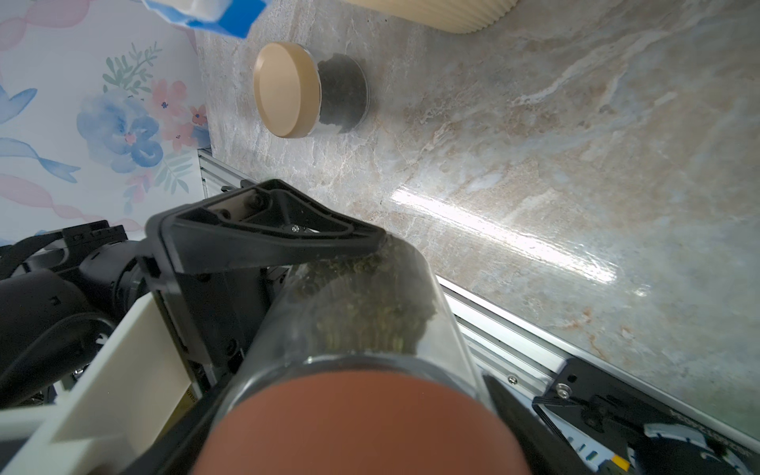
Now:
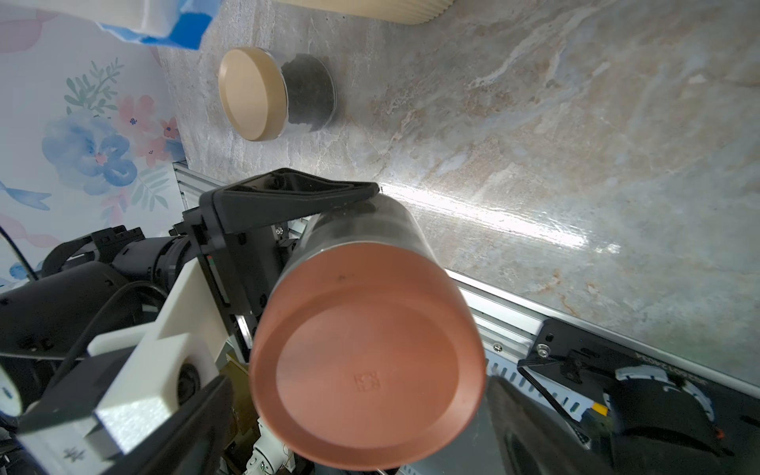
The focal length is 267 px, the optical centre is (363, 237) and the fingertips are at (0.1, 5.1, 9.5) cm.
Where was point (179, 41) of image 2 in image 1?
[227, 28]
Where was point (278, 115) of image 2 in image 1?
[309, 114]
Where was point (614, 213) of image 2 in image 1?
[663, 256]
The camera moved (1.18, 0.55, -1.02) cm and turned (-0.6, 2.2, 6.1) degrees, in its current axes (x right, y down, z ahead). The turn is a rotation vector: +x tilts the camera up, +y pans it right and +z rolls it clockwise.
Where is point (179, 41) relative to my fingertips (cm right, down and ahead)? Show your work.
In image 1: (227, 28)
Lens distortion: small, but non-square pixels can throw off triangulation
Estimated depth: about 9.7 cm
Right of the camera: about -6.7 cm
Down from the camera: about -6.7 cm
From the fingertips = (right, down, depth) - fingertips = (-6.7, -6.7, 9.7) - (0.1, 5.1, 9.5) = (-6.8, -11.8, 0.2) cm
Would the fingertips close on that exact spot? no
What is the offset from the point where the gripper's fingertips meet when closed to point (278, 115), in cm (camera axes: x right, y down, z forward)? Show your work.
In image 1: (309, 114)
Lens distortion: small
Without the rotation = (309, 114) rotated by (0.6, -2.2, -6.1) degrees = (285, 116)
Parallax in x = 285 - 278 = 7 px, too small to triangulate
Estimated depth: about 27.3 cm
Right of the camera: about -8.7 cm
Down from the camera: about -11.7 cm
From the fingertips = (right, down, depth) - fingertips = (-8.7, -11.7, 27.3) - (0.1, 5.1, 9.5) = (-8.8, -16.8, 17.8) cm
Would the fingertips close on that exact spot? no
